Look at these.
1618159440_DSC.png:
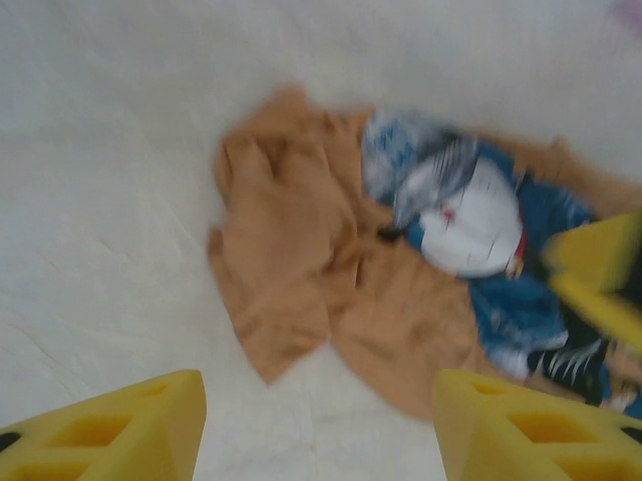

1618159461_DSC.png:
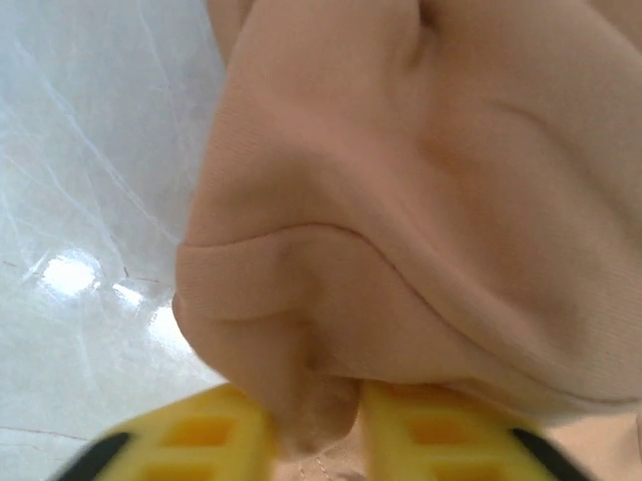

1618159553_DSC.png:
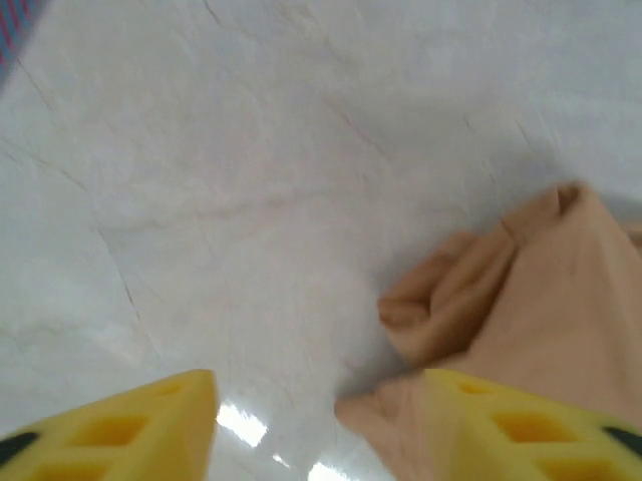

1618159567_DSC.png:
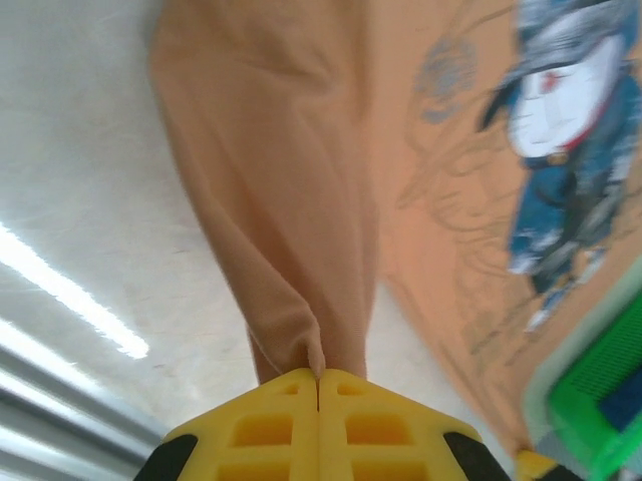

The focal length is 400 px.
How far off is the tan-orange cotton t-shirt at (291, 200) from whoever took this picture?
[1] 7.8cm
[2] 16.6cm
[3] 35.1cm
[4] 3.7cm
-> 2
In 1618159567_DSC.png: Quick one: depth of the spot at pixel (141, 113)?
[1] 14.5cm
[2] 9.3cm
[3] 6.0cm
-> 1
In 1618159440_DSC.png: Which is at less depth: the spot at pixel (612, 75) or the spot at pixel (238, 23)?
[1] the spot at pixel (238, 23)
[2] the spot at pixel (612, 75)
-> 1
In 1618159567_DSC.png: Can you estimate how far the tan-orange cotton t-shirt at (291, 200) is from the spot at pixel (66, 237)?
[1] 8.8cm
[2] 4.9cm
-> 1
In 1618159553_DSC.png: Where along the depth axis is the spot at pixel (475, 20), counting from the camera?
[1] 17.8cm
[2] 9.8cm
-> 1
